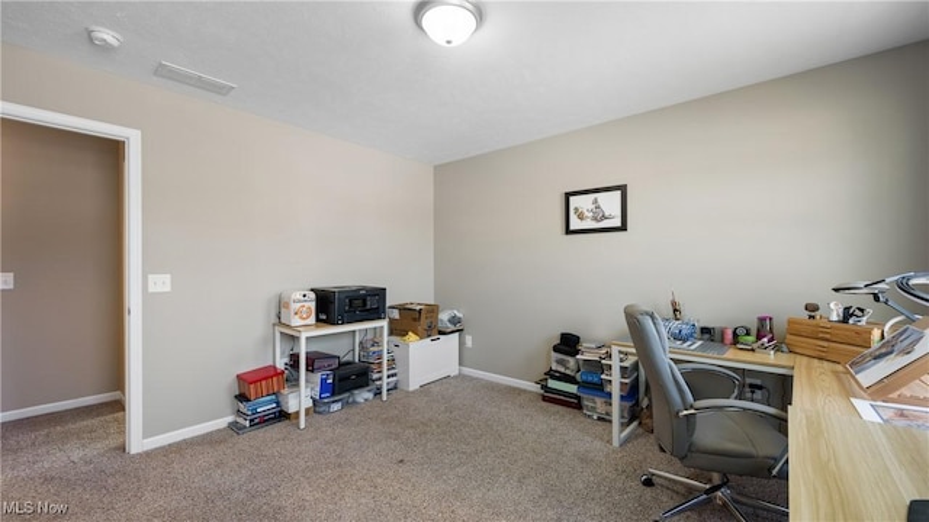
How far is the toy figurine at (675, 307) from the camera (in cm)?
273.2
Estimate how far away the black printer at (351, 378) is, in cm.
314.4
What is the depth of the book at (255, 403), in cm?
277.7
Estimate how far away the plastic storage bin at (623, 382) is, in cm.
277.1
